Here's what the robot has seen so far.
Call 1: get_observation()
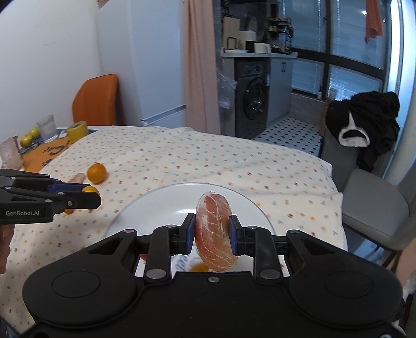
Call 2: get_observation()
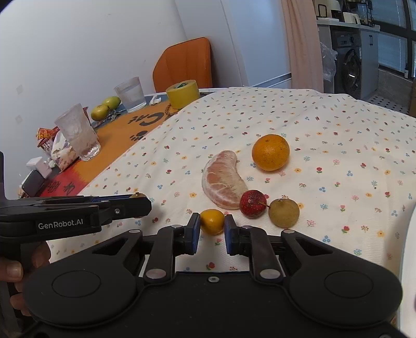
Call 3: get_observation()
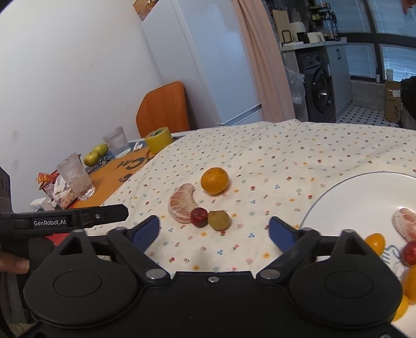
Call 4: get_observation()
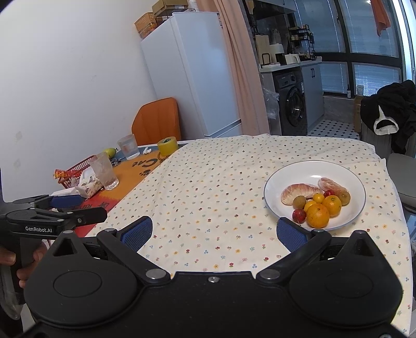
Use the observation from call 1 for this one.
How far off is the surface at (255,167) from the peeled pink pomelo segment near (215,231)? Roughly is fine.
Looks like 0.27 m.
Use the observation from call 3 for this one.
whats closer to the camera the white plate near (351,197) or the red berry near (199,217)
I'd say the white plate.
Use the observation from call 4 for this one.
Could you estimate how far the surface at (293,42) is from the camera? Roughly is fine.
The camera is 2.22 m from the surface at (293,42).
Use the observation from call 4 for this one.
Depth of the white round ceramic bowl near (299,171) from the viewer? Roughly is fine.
Maybe 0.41 m.
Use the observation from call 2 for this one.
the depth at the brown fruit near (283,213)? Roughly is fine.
Depth: 0.15 m.
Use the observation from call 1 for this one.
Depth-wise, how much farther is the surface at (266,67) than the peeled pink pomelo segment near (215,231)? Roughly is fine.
1.59 m more distance.
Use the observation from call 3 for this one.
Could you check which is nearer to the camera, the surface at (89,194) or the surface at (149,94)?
That would be the surface at (89,194).
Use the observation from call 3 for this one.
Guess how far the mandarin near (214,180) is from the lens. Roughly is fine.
0.29 m.
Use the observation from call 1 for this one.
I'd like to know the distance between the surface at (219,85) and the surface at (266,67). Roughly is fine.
It comes to 0.72 m.
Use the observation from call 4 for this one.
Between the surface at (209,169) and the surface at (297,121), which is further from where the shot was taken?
The surface at (297,121), by depth.
